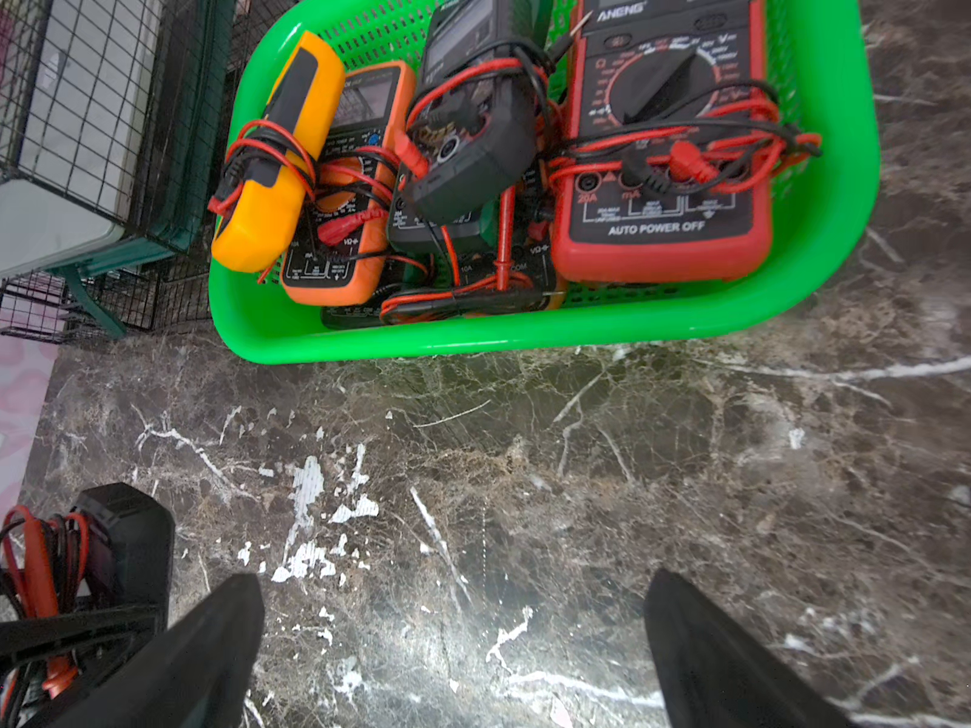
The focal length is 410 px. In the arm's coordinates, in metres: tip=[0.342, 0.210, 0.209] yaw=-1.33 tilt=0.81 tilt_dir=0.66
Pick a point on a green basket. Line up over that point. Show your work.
Green basket: at (839, 84)
Going straight down, the gripper lands at: (571, 524)
Error right in the image ~ 0.133 m
Error up in the image ~ 0.172 m
Image right, in the arm's axes = (cos(yaw), sin(yaw)) = (cos(-1.33), sin(-1.33)) = (0.238, -0.971)
Image up, in the arm's axes = (-sin(yaw), cos(yaw)) = (0.971, 0.238)
Move = error right * image right + error up * image up = 0.133 * (0.238, -0.971) + 0.172 * (0.971, 0.238) = (0.199, -0.088) m
Target = tip + move = (0.342, 0.210) + (0.199, -0.088) = (0.541, 0.122) m
Length of the move = sqrt(0.199**2 + (-0.088)**2) = 0.218 m
Lined up to begin with (within 0.02 m)? 0.218 >= 0.02, so no
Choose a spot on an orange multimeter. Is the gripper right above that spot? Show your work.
Orange multimeter: at (332, 264)
Going straight down, the gripper lands at: (571, 524)
Error right in the image ~ -0.132 m
Error up in the image ~ 0.157 m
Image right, in the arm's axes = (cos(yaw), sin(yaw)) = (cos(-1.33), sin(-1.33)) = (0.238, -0.971)
Image up, in the arm's axes = (-sin(yaw), cos(yaw)) = (0.971, 0.238)
Move = error right * image right + error up * image up = -0.132 * (0.238, -0.971) + 0.157 * (0.971, 0.238) = (0.121, 0.166) m
Target = tip + move = (0.342, 0.210) + (0.121, 0.166) = (0.463, 0.376) m
Length of the move = sqrt(0.121**2 + 0.166**2) = 0.205 m
Lined up (within 0.02 m)? 0.205 >= 0.02, so no
